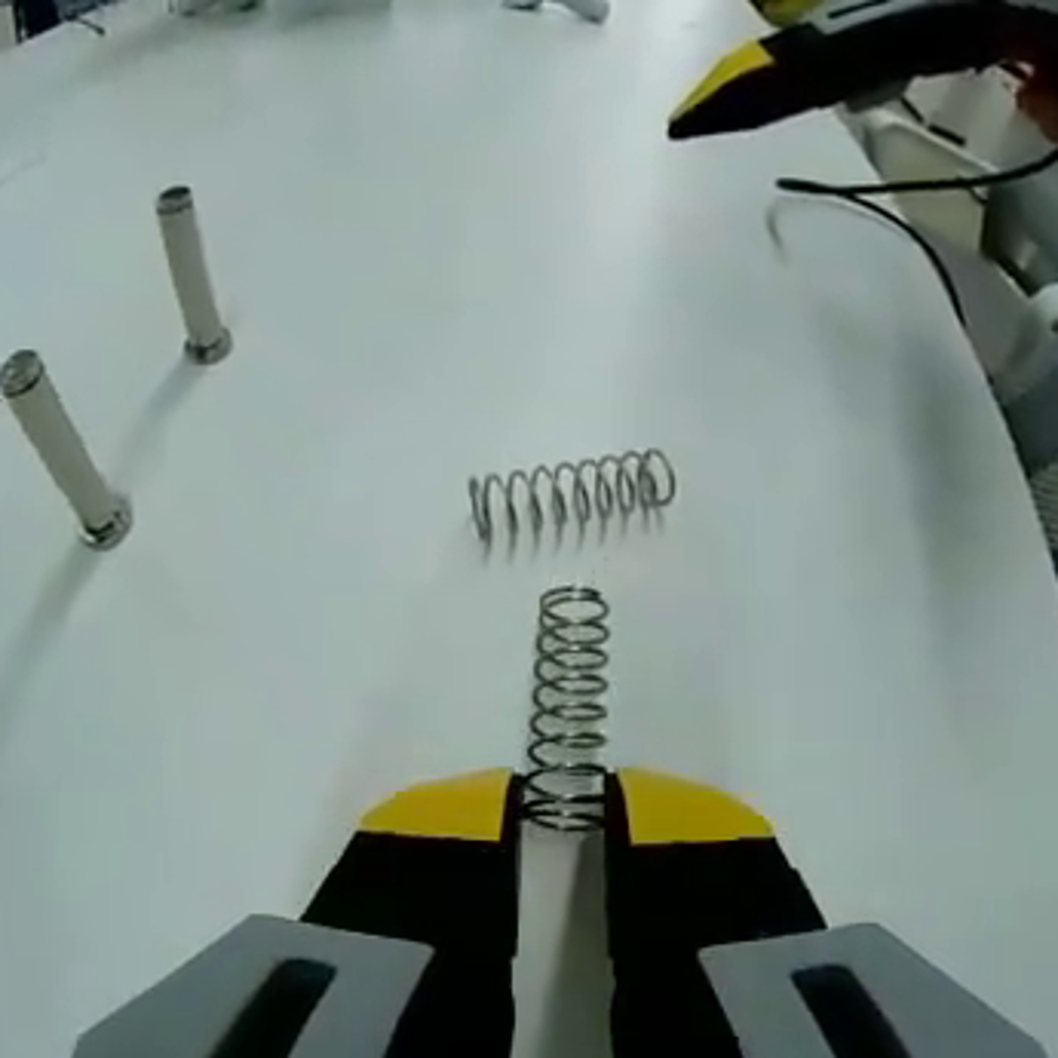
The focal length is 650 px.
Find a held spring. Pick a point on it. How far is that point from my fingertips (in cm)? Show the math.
Where the fingertips would meet: at (596, 778), depth: about 11.6 cm
Held spring: at (568, 688), depth: about 14.0 cm
Forward = object depth - fingertip depth = 14.0 - 11.6 = 2.4 cm
Right of the fingertips: about -0.6 cm
Down from the fingertips: about -1.1 cm
Total distance = sqrt(forward^2 + right^2 + down^2) = sqrt(2.4^2 + (-0.6)^2 + (-1.1)^2) = 2.7 cm
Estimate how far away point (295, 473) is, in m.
0.17
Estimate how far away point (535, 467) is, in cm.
17.9
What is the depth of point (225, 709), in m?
0.12
